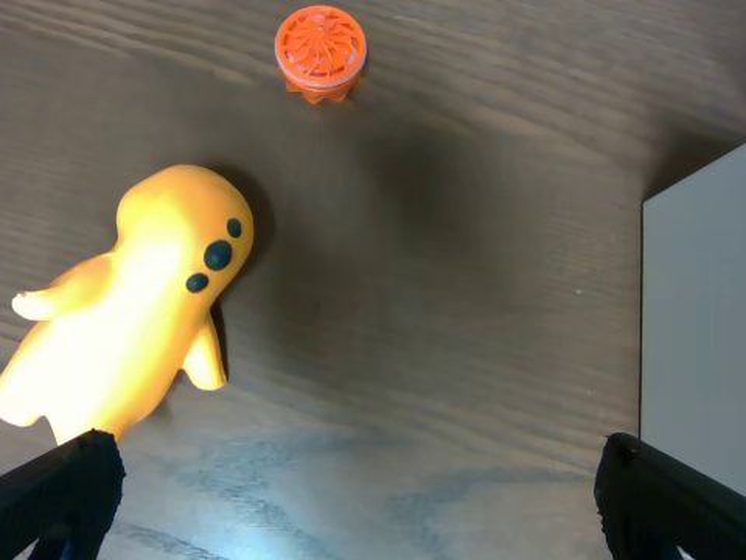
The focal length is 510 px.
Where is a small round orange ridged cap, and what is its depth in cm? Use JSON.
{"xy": [322, 50], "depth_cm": 28.2}
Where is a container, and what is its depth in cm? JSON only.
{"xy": [721, 311], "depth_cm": 22.1}
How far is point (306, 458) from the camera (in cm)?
26.0
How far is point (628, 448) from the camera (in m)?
0.084
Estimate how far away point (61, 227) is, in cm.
27.7
